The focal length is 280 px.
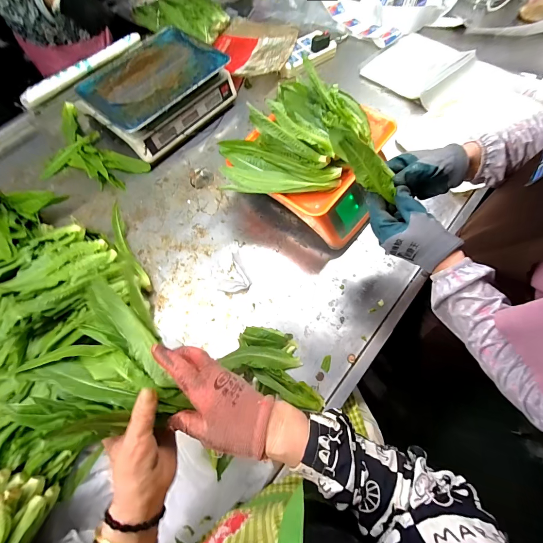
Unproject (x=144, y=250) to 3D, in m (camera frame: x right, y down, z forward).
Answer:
(-0.281, -0.047, 0.627)

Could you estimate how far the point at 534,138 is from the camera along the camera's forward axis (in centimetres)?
41.2

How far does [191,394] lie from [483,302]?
354mm

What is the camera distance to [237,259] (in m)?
0.609

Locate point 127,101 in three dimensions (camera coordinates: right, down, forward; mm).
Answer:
(-345, -405, 678)

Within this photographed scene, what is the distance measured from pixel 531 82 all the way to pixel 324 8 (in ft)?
2.128

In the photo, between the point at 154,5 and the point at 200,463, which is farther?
the point at 154,5

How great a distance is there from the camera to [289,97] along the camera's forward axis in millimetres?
577

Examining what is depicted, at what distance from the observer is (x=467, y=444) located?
1.146 metres

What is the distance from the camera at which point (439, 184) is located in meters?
0.434

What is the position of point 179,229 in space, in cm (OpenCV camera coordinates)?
(-21.0, -9.6, 64.9)

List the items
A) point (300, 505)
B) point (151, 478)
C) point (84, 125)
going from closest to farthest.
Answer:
point (300, 505)
point (151, 478)
point (84, 125)

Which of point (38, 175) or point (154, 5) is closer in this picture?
point (38, 175)

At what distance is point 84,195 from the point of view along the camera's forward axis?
698mm

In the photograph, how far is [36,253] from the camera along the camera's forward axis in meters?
0.525

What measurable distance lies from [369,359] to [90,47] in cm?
138.9

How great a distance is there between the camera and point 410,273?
584 mm

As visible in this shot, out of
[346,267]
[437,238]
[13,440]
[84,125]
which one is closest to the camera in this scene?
[437,238]

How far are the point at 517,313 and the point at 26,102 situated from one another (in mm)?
1108

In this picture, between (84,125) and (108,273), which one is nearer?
(108,273)

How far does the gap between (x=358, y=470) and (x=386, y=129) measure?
585mm

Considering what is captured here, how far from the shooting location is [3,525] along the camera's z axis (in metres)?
0.348

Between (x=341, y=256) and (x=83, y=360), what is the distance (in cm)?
47.7
